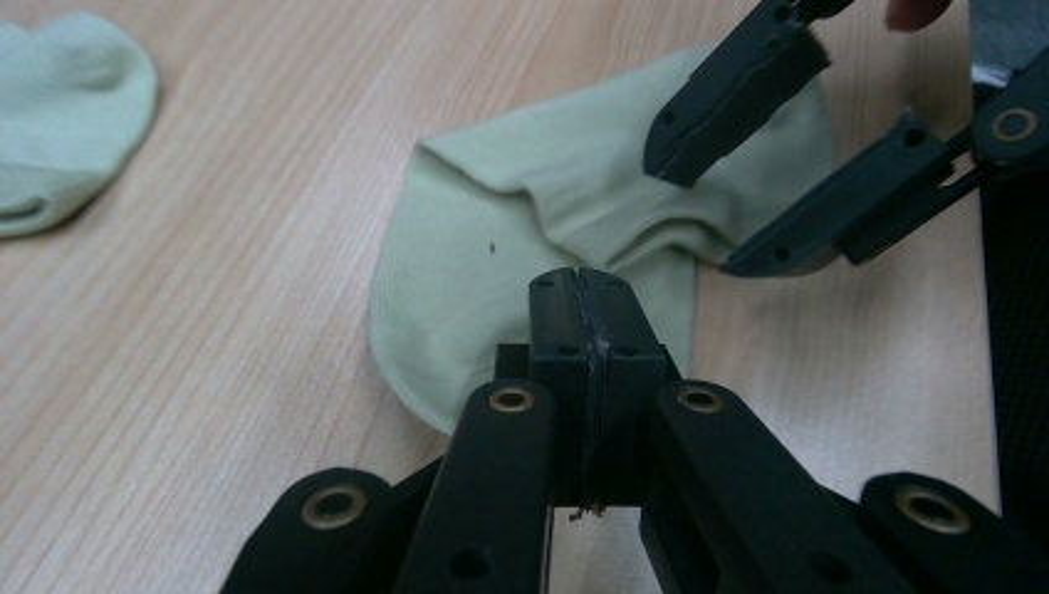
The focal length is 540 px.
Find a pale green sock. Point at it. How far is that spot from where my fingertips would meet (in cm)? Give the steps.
Where the fingertips would meet: pixel (570, 333), depth ≈ 11.4 cm
Pale green sock: pixel (545, 211), depth ≈ 14.0 cm
Ahead = object depth - fingertip depth = 14.0 - 11.4 = 2.6 cm
Right of the fingertips ≈ -0.4 cm
Down from the fingertips ≈ -3.0 cm
Straight-line distance = √(ahead² + right² + down²) = √(2.6² + (-0.4)² + (-3.0)²) = 4.0 cm
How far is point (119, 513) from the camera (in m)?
0.112
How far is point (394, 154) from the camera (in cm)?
15.7
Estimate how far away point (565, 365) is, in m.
0.076
